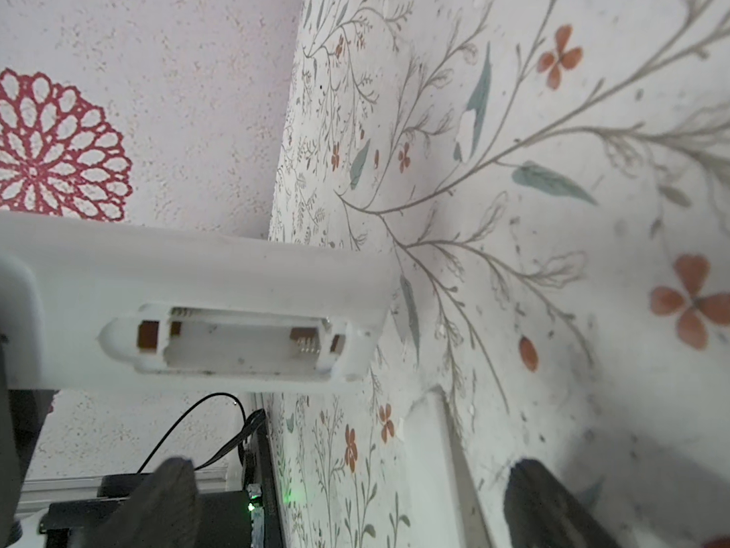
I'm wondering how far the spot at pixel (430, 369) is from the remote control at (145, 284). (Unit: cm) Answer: 10 cm
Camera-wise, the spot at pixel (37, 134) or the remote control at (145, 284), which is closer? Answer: the remote control at (145, 284)
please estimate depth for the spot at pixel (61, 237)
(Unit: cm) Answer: 11 cm
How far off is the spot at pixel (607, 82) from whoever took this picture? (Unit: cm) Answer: 10 cm
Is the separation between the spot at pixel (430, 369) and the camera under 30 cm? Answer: yes
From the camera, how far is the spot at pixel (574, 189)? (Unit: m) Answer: 0.10 m
